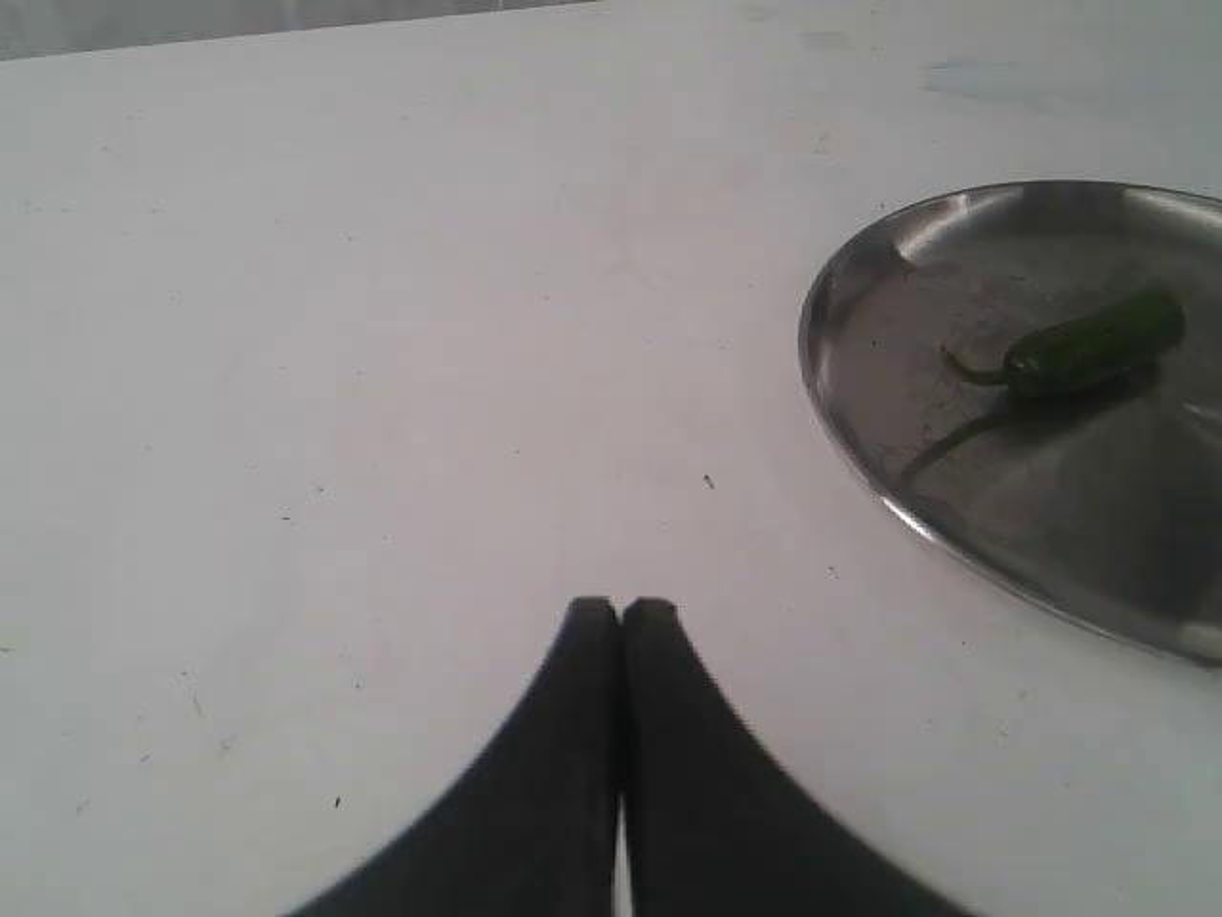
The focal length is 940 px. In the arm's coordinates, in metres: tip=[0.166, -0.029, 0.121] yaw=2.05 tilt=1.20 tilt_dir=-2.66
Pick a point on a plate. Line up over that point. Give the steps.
Plate: pixel (955, 488)
Going straight down, the gripper lands: below the image
Gap right in the image ≈ 0.110 m
Gap up in the image ≈ 0.143 m
Image right, in the arm's axes = (cos(yaw), sin(yaw)) = (cos(2.05), sin(2.05)) = (-0.461, 0.887)
Image up, in the arm's axes = (-sin(yaw), cos(yaw)) = (-0.887, -0.461)
Move = gap right × image right + gap up × image up = 0.110 × (-0.461, 0.887) + 0.143 × (-0.887, -0.461) = (-0.178, 0.032) m
Goal = tip + move = (0.166, -0.029) + (-0.178, 0.032) = (-0.012, 0.003) m
Distance to move = √((-0.178)² + 0.032²) = 0.181 m
Lined up before the move (within 0.02 m)? 0.181 ≥ 0.02, so no
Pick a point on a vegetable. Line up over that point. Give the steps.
Vegetable: pixel (1093, 341)
Going straight down, the gripper lands: below the image
Gap right in the image ≈ 0.166 m
Gap up in the image ≈ 0.194 m
Image right, in the arm's axes = (cos(yaw), sin(yaw)) = (cos(2.05), sin(2.05)) = (-0.461, 0.887)
Image up, in the arm's axes = (-sin(yaw), cos(yaw)) = (-0.887, -0.461)
Move = gap right × image right + gap up × image up = 0.166 × (-0.461, 0.887) + 0.194 × (-0.887, -0.461) = (-0.249, 0.058) m
Goal = tip + move = (0.166, -0.029) + (-0.249, 0.058) = (-0.083, 0.029) m
Distance to move = √((-0.249)² + 0.058²) = 0.256 m
Lined up before the move (within 0.02 m)? 0.256 ≥ 0.02, so no
